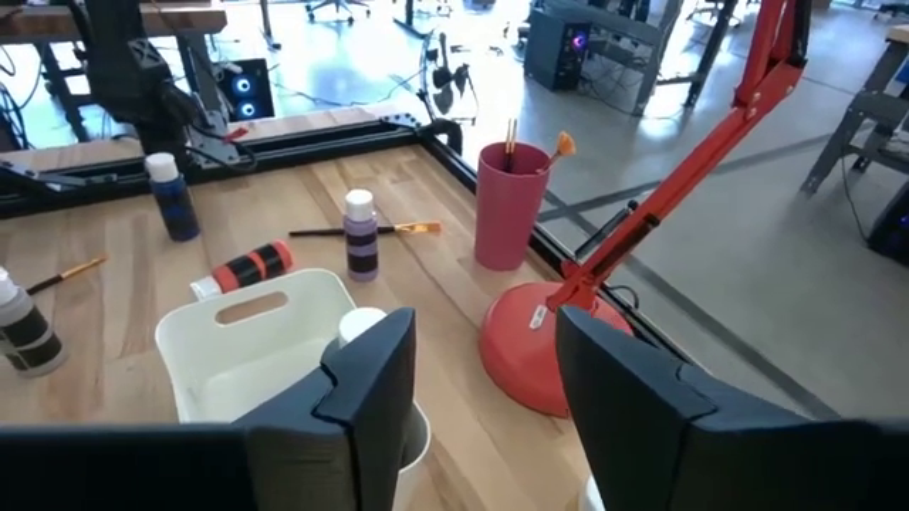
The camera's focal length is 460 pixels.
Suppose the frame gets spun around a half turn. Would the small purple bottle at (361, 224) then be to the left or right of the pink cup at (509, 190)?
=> right
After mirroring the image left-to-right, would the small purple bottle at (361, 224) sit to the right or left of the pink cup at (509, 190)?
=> right
